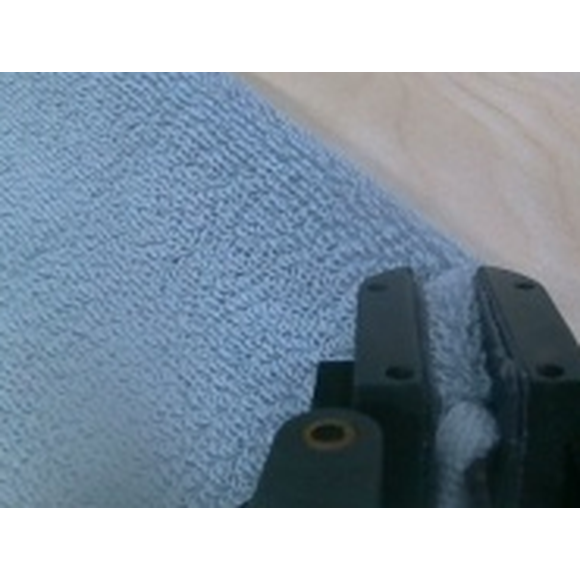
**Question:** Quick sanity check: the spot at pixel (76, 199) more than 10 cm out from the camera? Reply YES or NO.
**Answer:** YES.

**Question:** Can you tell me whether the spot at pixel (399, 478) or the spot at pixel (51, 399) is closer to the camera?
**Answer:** The spot at pixel (399, 478).

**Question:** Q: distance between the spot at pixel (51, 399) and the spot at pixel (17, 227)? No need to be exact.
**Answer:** 5 cm.

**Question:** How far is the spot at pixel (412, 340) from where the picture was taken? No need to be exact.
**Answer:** 8 cm.

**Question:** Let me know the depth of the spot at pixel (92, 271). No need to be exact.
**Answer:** 14 cm.

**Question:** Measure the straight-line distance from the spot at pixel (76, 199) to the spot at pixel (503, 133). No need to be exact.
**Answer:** 9 cm.

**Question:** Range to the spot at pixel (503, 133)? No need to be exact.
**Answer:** 14 cm.

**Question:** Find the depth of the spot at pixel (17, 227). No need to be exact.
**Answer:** 15 cm.

